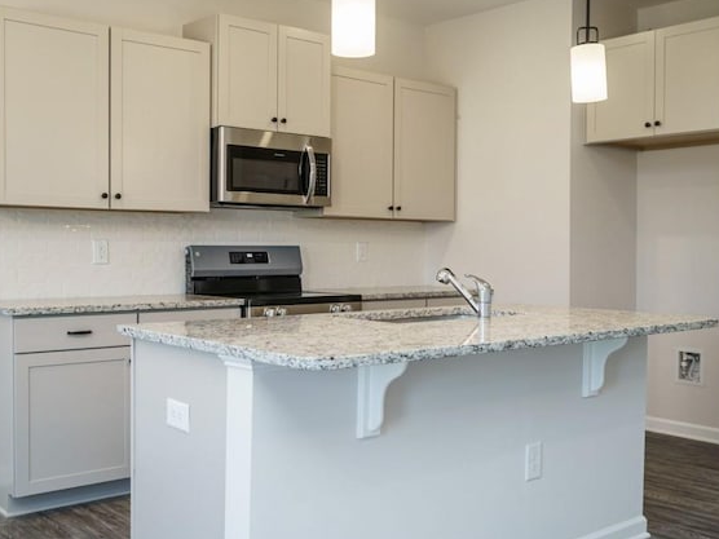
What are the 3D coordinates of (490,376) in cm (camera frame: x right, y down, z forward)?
(42, 34, 270)

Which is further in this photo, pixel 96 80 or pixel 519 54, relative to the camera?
pixel 519 54

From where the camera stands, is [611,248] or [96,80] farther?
[611,248]

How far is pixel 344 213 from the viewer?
4.86 meters

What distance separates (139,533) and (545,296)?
9.75 feet

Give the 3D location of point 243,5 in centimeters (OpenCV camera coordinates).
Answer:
(-65, -147, 470)

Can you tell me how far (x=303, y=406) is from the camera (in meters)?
2.18

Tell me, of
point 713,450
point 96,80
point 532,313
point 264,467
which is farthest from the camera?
point 713,450

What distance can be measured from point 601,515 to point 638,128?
7.66 ft

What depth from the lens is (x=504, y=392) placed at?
2.74m

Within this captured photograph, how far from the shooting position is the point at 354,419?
2.32 m

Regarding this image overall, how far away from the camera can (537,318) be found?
2904 mm

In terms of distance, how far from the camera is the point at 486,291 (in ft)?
9.82

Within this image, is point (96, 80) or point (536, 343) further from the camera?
point (96, 80)

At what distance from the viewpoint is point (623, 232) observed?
5137 mm

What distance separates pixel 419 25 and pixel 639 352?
308 centimetres

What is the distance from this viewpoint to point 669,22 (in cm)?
501

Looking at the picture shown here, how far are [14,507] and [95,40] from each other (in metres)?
2.08

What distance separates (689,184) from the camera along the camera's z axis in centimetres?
497

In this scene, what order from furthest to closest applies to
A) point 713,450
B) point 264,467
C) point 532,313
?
point 713,450
point 532,313
point 264,467

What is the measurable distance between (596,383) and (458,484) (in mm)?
710

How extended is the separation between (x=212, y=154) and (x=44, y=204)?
2.87 ft

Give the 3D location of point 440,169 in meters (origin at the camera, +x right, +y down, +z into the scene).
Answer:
(0.51, -0.63, 5.34)
